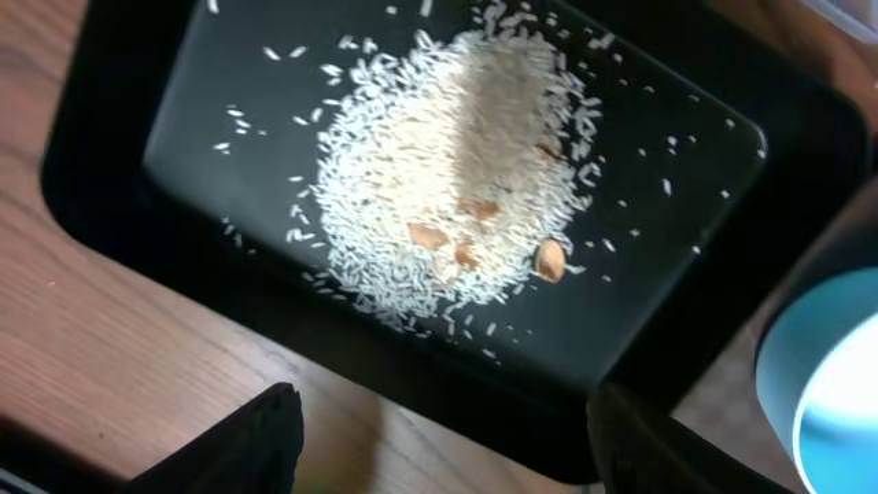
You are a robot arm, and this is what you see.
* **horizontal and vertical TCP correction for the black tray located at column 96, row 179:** left 14.7 cm; up 1.6 cm
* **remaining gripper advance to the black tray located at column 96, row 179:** 11.1 cm
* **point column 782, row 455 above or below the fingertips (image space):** below
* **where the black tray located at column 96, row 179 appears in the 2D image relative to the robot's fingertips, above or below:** above
